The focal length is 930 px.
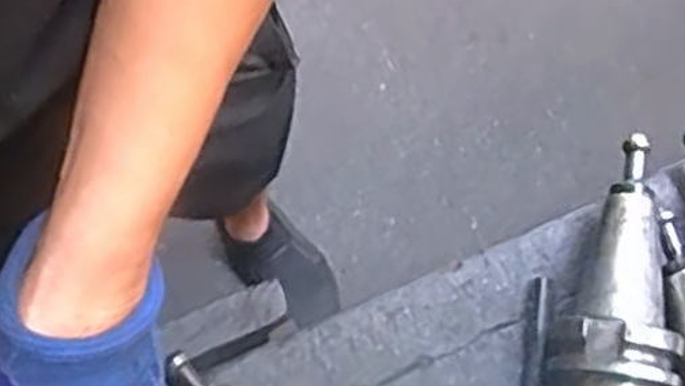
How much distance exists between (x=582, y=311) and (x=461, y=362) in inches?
2.66

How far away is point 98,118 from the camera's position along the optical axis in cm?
35.0

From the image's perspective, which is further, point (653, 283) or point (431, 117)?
point (431, 117)

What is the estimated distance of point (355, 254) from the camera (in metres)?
1.269

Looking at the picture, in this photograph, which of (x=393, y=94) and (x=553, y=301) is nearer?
(x=553, y=301)

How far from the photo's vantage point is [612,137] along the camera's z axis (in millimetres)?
1312

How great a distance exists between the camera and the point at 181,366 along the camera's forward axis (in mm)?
446

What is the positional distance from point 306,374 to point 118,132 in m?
0.177

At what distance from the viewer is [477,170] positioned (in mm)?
1319

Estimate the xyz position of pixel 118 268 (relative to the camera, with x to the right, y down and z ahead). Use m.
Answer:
(-0.086, 0.029, 0.357)

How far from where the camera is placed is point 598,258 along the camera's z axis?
455 mm

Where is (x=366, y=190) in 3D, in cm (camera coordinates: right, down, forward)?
(3.4, -0.3, 130.4)

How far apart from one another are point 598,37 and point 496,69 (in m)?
0.160

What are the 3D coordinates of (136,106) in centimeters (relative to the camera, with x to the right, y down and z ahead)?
(-7.5, -3.2, 34.2)

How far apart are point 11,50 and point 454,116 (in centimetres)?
103.6

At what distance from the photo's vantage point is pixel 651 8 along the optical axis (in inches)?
54.29

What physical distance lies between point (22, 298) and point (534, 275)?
10.07 inches

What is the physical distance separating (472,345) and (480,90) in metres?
0.916

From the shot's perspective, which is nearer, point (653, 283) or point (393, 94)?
point (653, 283)

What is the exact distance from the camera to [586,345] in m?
0.425

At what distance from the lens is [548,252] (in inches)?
19.07
